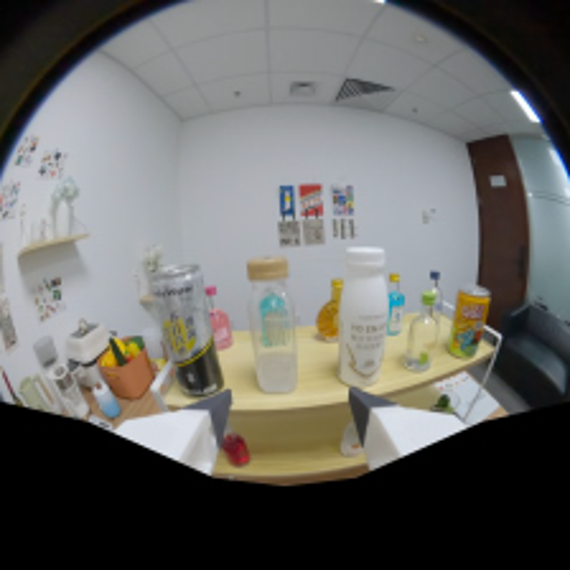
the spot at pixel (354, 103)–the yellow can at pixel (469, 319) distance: 94.3 inches
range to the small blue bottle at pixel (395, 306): 12.4 inches
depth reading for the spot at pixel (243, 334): 14.8 inches
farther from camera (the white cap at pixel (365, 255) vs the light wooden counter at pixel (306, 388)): the light wooden counter
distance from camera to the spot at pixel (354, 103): 61.8 inches
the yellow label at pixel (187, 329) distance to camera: 7.6 inches
